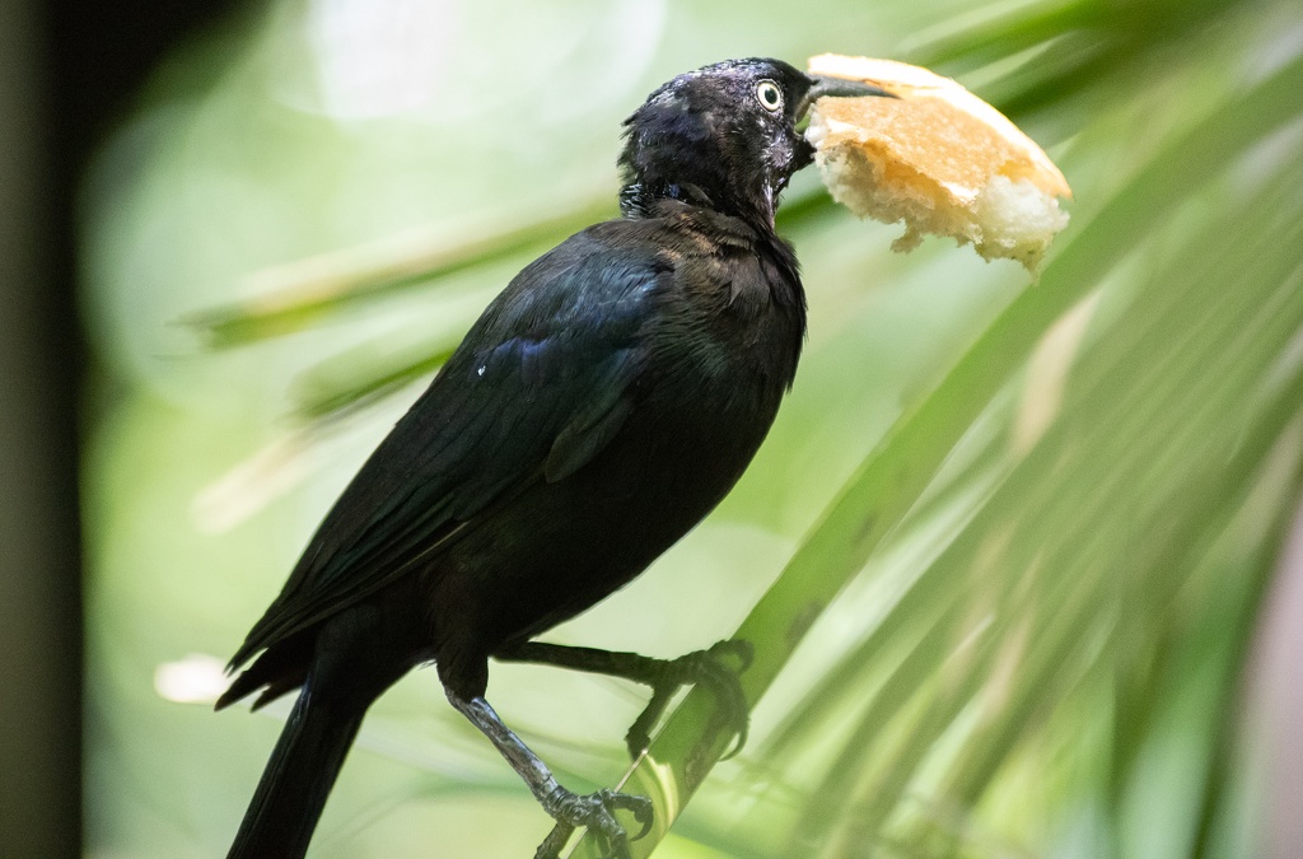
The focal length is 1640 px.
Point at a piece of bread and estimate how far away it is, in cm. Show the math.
Pixel: (934, 160)
Edge pixels: (809, 69), (1063, 228)
Size in pixels = sqrt((1063 - 809)^2 + (228 - 69)^2) = 300 px
Actual size: about 5.9 cm
Depth = focal length * actual size / size in pixels = 1640 * 5.9 / 300 = 32.3 cm
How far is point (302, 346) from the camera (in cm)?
41.5
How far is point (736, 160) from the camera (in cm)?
34.7
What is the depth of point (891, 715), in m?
0.29
